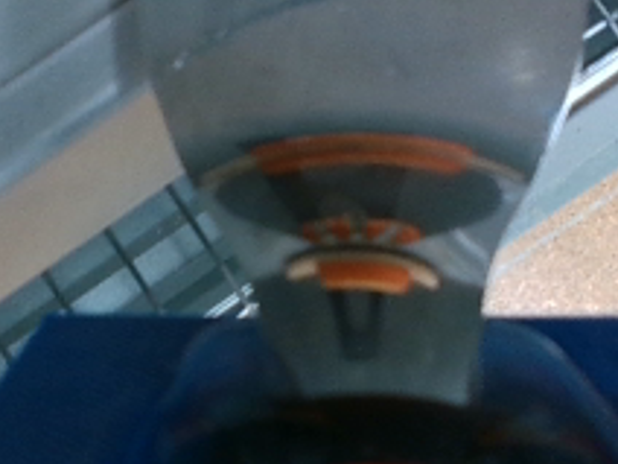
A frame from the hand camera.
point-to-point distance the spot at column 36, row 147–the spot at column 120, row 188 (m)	0.015
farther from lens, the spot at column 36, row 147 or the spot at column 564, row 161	spot at column 564, row 161
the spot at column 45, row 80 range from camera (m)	0.099
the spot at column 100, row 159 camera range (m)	0.105
